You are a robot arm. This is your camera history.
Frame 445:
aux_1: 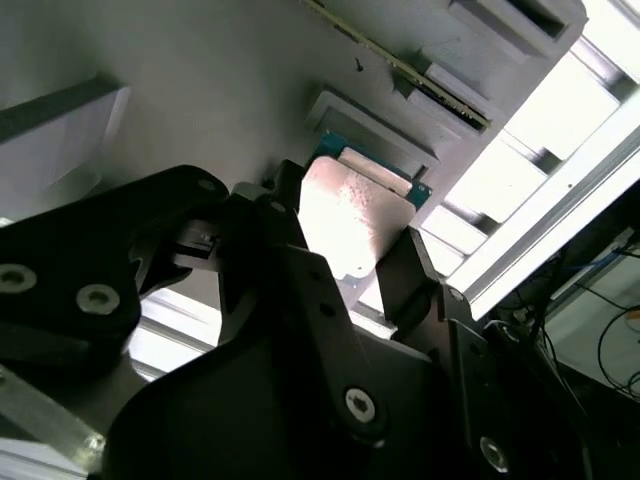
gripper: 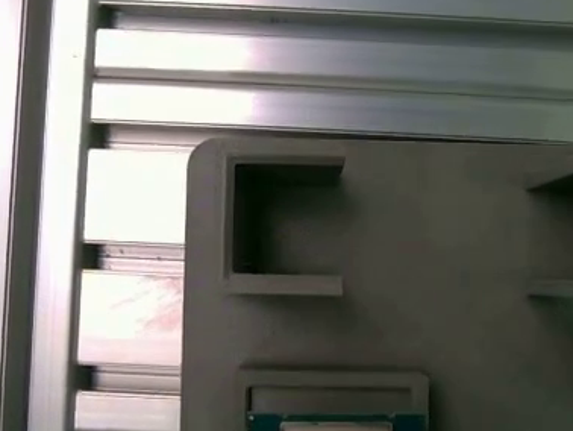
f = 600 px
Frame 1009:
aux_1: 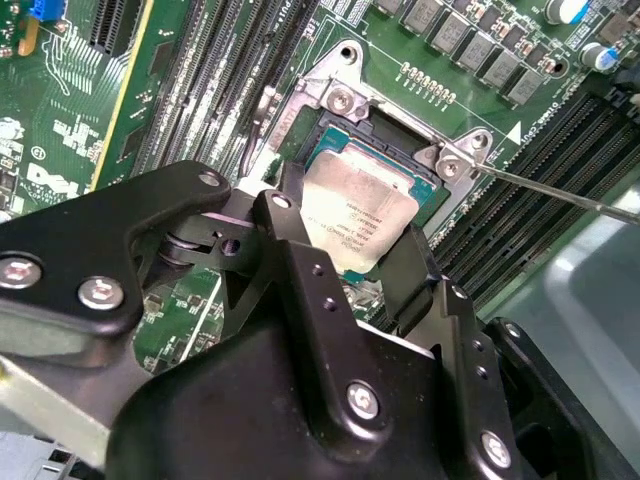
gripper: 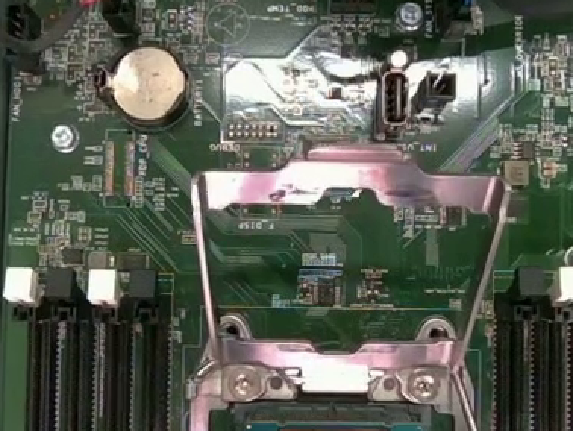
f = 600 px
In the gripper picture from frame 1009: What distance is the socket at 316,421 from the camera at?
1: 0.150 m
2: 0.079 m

1: 0.150 m

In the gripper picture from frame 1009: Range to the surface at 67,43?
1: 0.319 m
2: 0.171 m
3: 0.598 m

2: 0.171 m

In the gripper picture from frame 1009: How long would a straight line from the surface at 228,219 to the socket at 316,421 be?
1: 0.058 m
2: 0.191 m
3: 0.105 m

1: 0.058 m

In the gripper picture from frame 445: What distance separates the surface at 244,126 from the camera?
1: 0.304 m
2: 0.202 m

2: 0.202 m

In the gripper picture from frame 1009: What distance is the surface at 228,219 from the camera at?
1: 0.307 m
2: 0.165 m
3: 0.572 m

2: 0.165 m

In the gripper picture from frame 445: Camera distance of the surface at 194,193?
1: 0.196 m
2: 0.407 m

1: 0.196 m

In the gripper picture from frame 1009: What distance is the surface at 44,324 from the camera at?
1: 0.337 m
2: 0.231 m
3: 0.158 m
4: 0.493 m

3: 0.158 m

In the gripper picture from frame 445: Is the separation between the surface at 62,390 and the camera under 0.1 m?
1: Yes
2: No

2: No

